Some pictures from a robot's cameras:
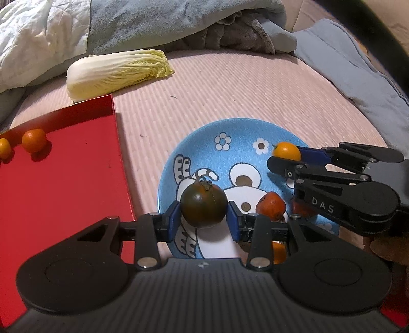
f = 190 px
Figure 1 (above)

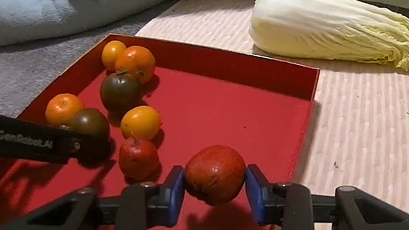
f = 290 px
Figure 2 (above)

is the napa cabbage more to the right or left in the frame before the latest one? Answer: Left.
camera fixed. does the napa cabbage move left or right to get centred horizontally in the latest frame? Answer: Left.
